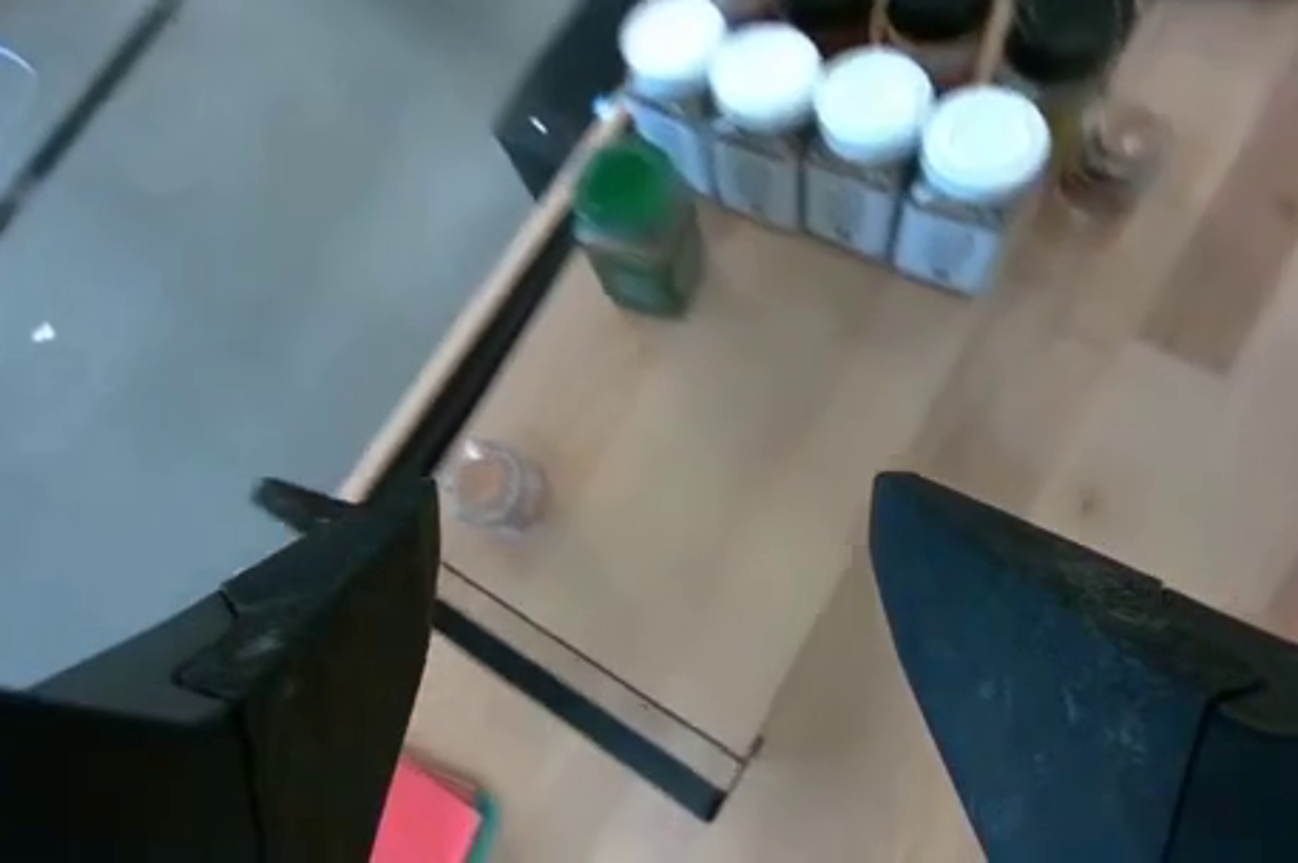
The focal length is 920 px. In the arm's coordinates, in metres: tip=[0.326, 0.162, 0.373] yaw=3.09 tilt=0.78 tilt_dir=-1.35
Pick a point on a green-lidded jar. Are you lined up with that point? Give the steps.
Green-lidded jar: pixel (634, 208)
Going straight down, the gripper lands at: (783, 680)
Gap right in the picture ≈ -0.037 m
Gap up in the picture ≈ 0.177 m
Picture right, in the arm's axes = (cos(yaw), sin(yaw)) = (cos(3.09), sin(3.09)) = (-0.999, 0.052)
Picture up, in the arm's axes = (-sin(yaw), cos(yaw)) = (-0.052, -0.999)
Move = gap right × picture right + gap up × picture up = -0.037 × (-0.999, 0.052) + 0.177 × (-0.052, -0.999) = (0.028, -0.179) m
Goal = tip + move = (0.326, 0.162) + (0.028, -0.179) = (0.354, -0.017) m
Distance to move = √(0.028² + (-0.179)²) = 0.181 m
Lined up (within 0.02 m)? 0.181 ≥ 0.02, so no
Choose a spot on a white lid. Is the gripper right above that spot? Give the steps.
White lid: pixel (768, 58)
Going straight down, the gripper lands at: (783, 680)
Gap right in the picture ≈ 0.022 m
Gap up in the picture ≈ 0.237 m
Picture right, in the arm's axes = (cos(yaw), sin(yaw)) = (cos(3.09), sin(3.09)) = (-0.999, 0.052)
Picture up, in the arm's axes = (-sin(yaw), cos(yaw)) = (-0.052, -0.999)
Move = gap right × picture right + gap up × picture up = 0.022 × (-0.999, 0.052) + 0.237 × (-0.052, -0.999) = (-0.034, -0.236) m
Goal = tip + move = (0.326, 0.162) + (-0.034, -0.236) = (0.292, -0.074) m
Distance to move = √((-0.034)² + (-0.236)²) = 0.238 m
Lined up (within 0.02 m)? 0.238 ≥ 0.02, so no
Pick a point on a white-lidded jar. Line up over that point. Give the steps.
White-lidded jar: pixel (876, 95)
Going straight down, the gripper lands at: (783, 680)
Gap right in the picture ≈ 0.062 m
Gap up in the picture ≈ 0.212 m
Picture right, in the arm's axes = (cos(yaw), sin(yaw)) = (cos(3.09), sin(3.09)) = (-0.999, 0.052)
Picture up, in the arm's axes = (-sin(yaw), cos(yaw)) = (-0.052, -0.999)
Move = gap right × picture right + gap up × picture up = 0.062 × (-0.999, 0.052) + 0.212 × (-0.052, -0.999) = (-0.073, -0.209) m
Goal = tip + move = (0.326, 0.162) + (-0.073, -0.209) = (0.253, -0.047) m
Distance to move = √((-0.073)² + (-0.209)²) = 0.221 m
Lined up to begin with (within 0.02 m)? 0.221 ≥ 0.02, so no
